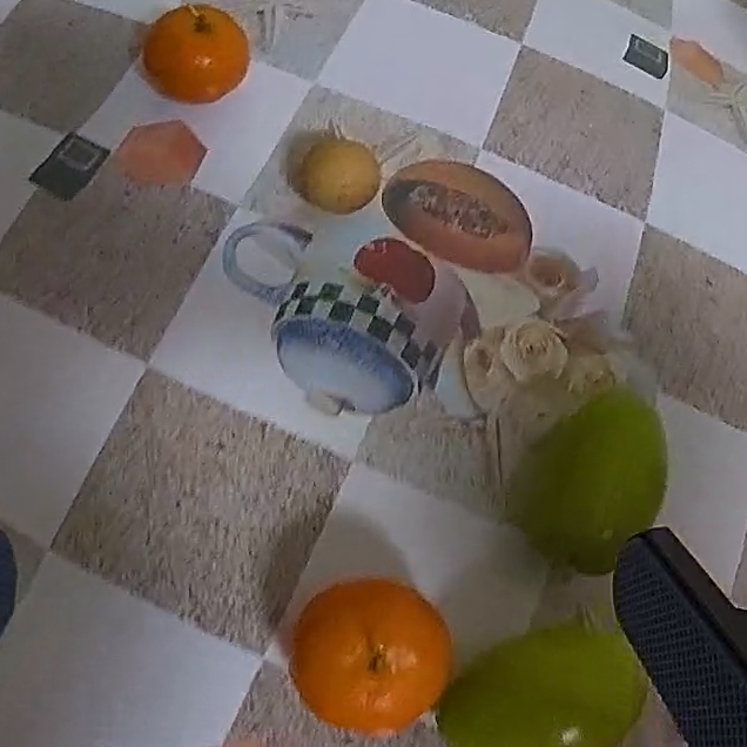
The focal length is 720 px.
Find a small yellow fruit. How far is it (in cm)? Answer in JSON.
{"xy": [332, 175], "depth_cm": 22.2}
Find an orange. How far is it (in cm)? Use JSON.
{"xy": [375, 652], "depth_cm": 15.1}
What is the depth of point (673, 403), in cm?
21.7
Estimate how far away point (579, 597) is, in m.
0.19
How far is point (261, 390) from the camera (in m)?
0.21
